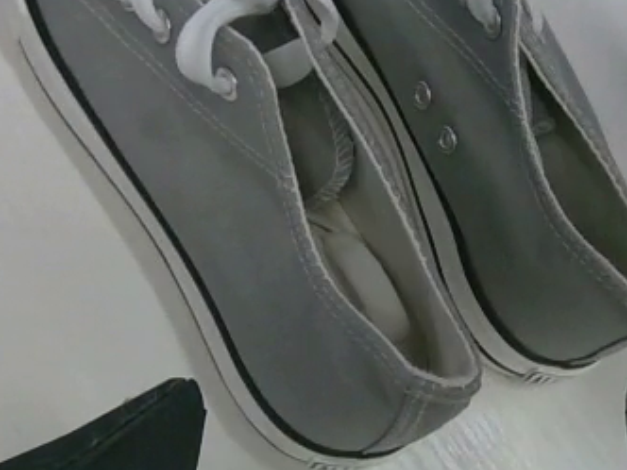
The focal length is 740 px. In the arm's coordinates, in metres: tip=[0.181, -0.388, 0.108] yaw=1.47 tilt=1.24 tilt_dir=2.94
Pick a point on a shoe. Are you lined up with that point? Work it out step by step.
Shoe: at (176, 46)
Where the gripper would land if it went straight down: (365, 433)
Gap right in the picture ≈ -0.059 m
Gap up in the picture ≈ 0.105 m
Picture right, in the arm's axes = (cos(yaw), sin(yaw)) = (cos(1.47), sin(1.47)) = (0.101, 0.995)
Picture up, in the arm's axes = (-sin(yaw), cos(yaw)) = (-0.995, 0.101)
Move = gap right * picture right + gap up * picture up = -0.059 * (0.101, 0.995) + 0.105 * (-0.995, 0.101) = (-0.110, -0.048) m
Target = tip + move = (0.181, -0.388) + (-0.110, -0.048) = (0.071, -0.436) m
Length of the move = sqrt((-0.110)^2 + (-0.048)^2) = 0.120 m
Lined up (within 0.02 m)? 0.120 >= 0.02, so no
